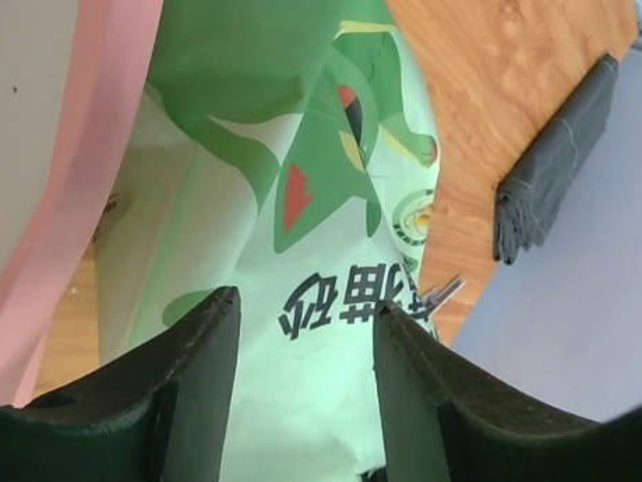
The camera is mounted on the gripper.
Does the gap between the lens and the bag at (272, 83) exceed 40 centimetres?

no

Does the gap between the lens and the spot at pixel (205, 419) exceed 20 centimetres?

no

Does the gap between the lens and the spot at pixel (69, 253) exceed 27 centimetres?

no

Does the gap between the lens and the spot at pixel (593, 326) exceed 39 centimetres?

yes

